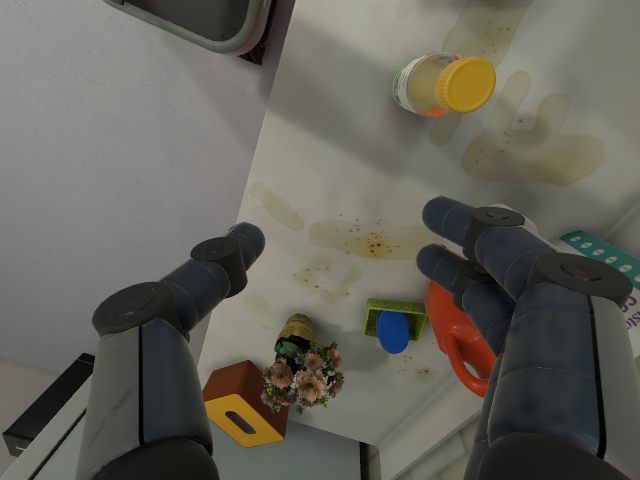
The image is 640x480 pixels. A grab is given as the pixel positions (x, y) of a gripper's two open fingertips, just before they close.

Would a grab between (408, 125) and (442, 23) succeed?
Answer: No

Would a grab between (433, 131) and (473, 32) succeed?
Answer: Yes

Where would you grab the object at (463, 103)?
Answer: [[446, 124], [464, 43]]

